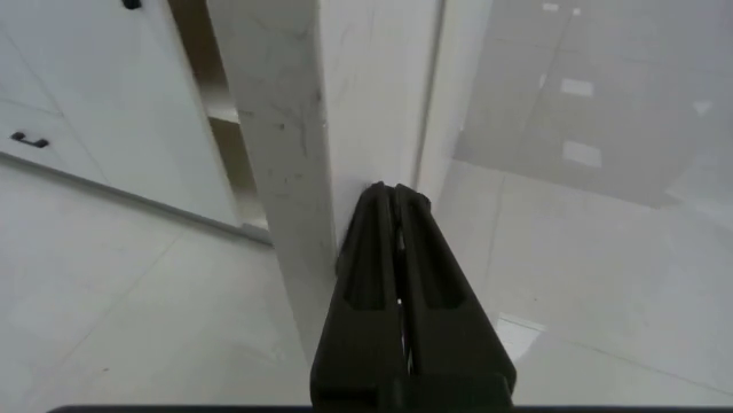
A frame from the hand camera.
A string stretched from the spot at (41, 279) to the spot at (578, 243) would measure 129.7 centimeters.
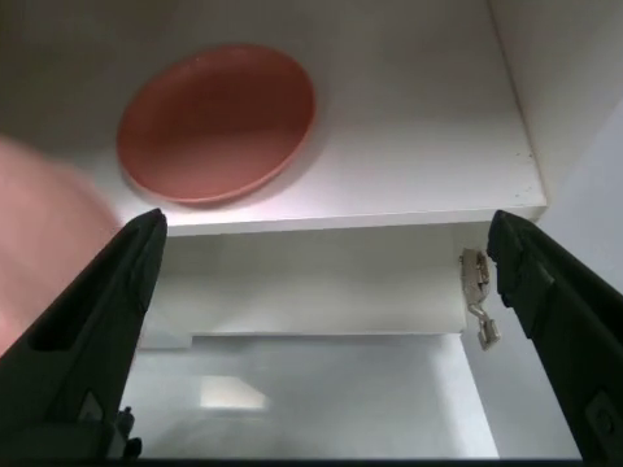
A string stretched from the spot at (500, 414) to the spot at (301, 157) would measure 33.8 centimeters.
